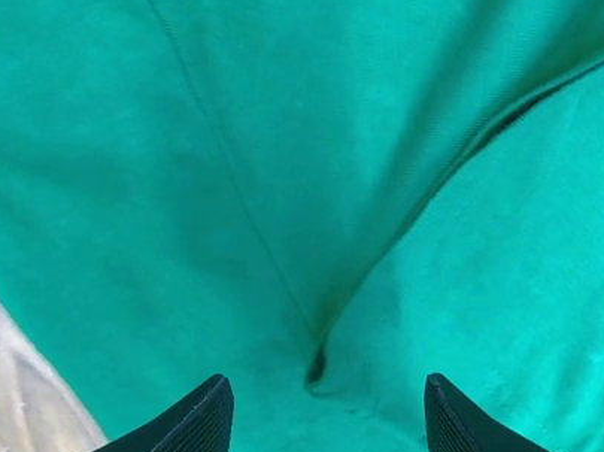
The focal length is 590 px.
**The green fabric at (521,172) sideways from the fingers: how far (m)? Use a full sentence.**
To line the gripper up with the green fabric, it needs to move 0.06 metres right.

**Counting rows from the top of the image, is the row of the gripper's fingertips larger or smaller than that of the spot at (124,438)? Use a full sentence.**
The row number is smaller for the gripper's fingertips.

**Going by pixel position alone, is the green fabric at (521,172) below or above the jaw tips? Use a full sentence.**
In the image, the green fabric at (521,172) is above the jaw tips.

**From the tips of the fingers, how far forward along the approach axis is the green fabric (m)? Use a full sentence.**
The fingertips would draw level with the green fabric after a forward move of 0.06 metres.

